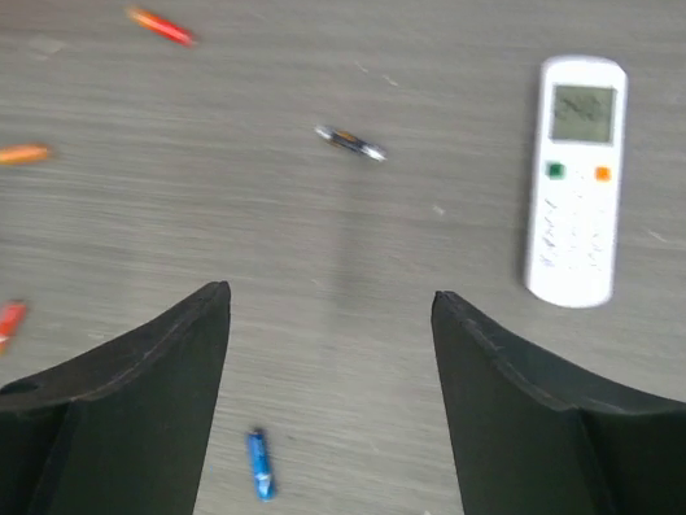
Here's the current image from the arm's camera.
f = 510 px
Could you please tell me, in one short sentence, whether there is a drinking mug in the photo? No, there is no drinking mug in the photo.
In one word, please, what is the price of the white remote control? Unknown
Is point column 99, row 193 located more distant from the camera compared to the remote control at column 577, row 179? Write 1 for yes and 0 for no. 1
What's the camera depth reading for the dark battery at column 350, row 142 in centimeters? 32 cm
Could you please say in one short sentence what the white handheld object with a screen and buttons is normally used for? It is normally used to control an appliance, such as an air conditioner, from a distance.
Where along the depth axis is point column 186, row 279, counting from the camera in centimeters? 34 cm
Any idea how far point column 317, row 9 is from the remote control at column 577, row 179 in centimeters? 20 cm
